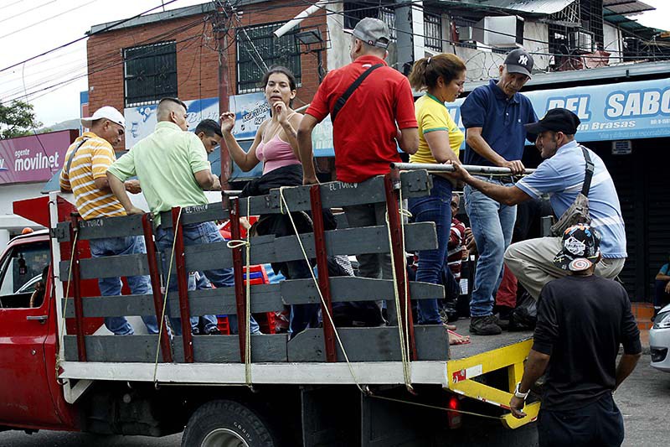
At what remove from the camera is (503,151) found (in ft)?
18.3

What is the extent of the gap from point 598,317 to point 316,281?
1.40 metres

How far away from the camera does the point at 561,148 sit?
4781 mm

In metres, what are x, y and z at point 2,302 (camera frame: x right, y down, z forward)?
(-2.61, 0.62, 6.37)

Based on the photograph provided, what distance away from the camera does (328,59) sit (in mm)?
18000

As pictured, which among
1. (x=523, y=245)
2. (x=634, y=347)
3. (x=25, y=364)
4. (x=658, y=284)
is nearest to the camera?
(x=634, y=347)

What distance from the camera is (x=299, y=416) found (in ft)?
15.2

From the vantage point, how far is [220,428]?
4.70 m

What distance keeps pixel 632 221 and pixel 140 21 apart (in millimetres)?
13430

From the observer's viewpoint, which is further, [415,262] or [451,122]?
[415,262]

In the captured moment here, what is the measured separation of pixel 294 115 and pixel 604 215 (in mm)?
1929

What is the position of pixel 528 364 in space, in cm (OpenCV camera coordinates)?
(95, 69, 398)

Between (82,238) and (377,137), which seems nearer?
(377,137)

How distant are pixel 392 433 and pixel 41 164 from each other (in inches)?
833

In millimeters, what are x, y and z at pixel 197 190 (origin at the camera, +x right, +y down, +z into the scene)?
(-903, -214, 5316)

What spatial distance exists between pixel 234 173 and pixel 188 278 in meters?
13.5

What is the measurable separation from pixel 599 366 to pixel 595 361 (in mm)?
33

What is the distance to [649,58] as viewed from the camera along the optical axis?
1675 cm

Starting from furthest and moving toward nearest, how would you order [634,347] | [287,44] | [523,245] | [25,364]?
[287,44] > [25,364] > [523,245] > [634,347]

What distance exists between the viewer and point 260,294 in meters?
4.47

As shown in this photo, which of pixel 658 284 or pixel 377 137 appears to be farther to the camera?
pixel 658 284

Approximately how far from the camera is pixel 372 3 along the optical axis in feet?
59.6

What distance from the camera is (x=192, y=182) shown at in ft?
17.3
